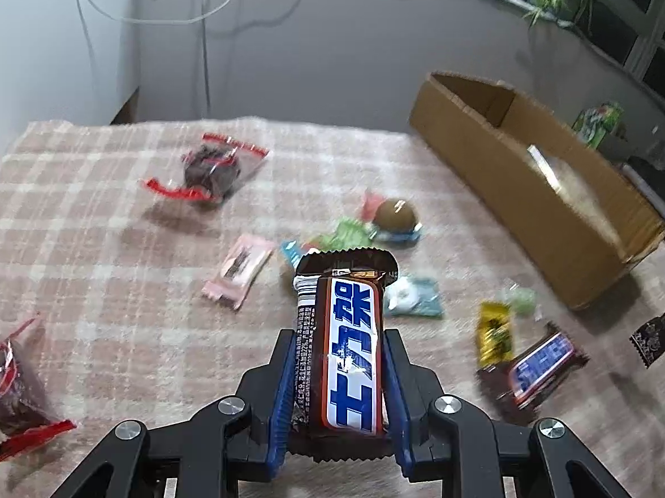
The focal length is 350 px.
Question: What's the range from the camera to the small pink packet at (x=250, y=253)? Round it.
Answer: That's 7 in.

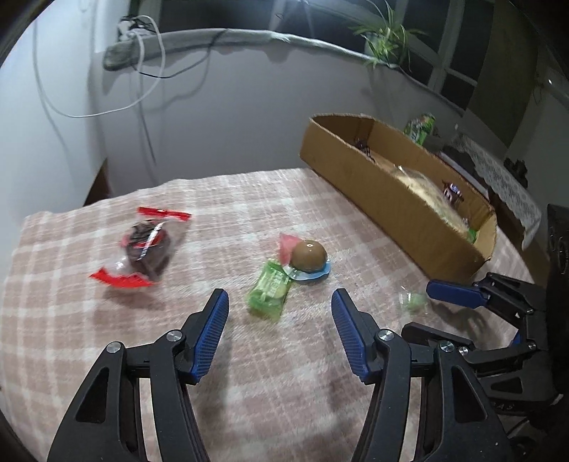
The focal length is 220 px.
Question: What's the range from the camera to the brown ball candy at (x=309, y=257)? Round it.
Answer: That's 6 in.

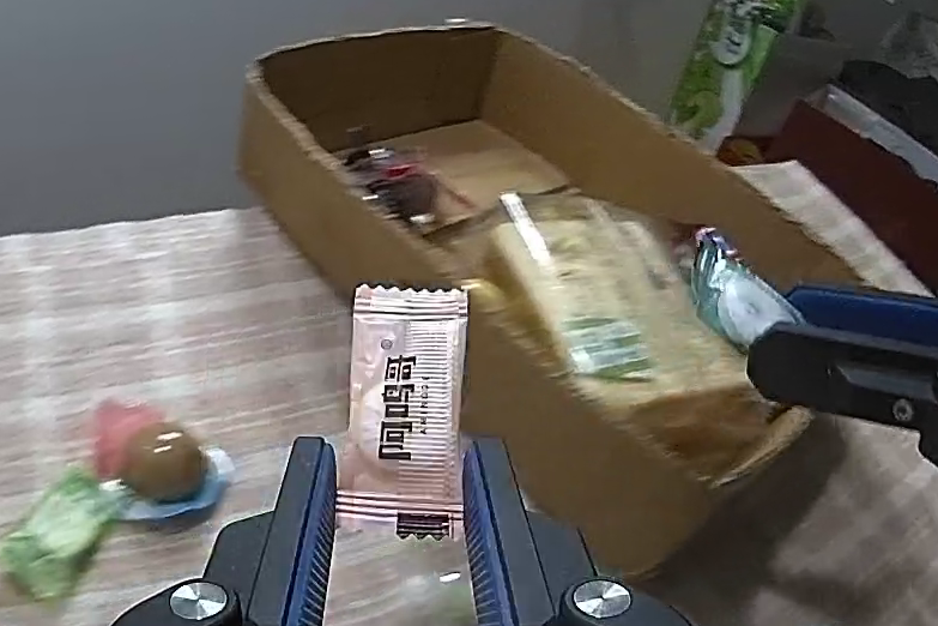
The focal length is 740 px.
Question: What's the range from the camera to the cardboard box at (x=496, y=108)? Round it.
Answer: That's 16 in.

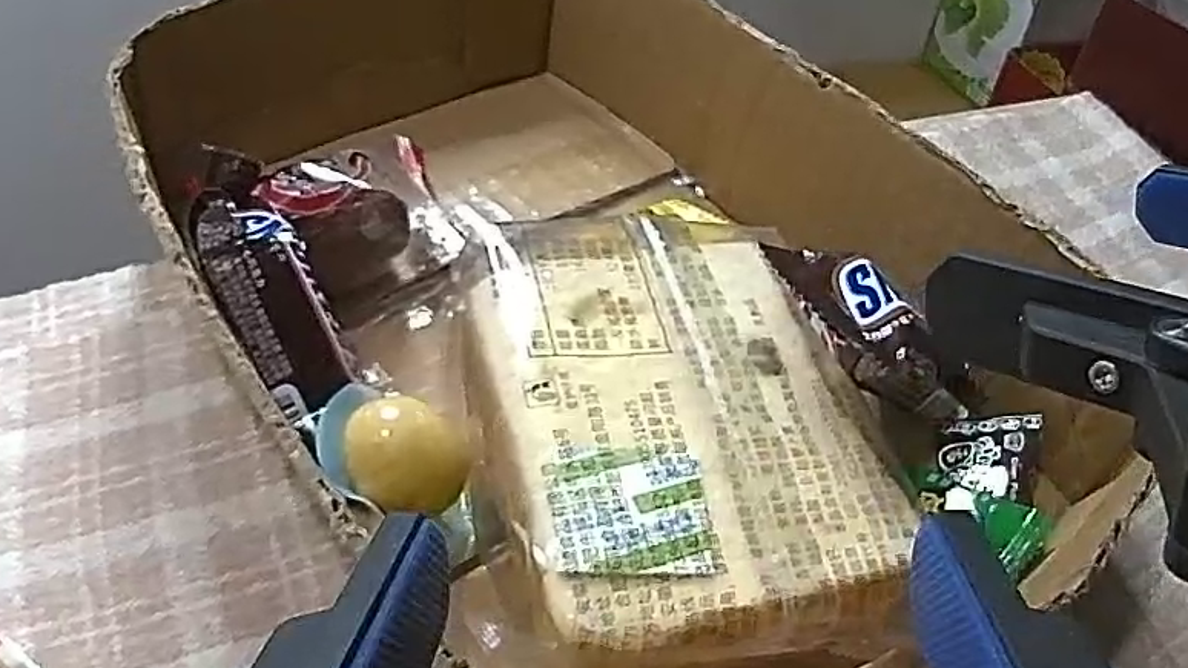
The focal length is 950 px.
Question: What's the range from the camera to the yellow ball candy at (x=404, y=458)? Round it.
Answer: That's 7 in.

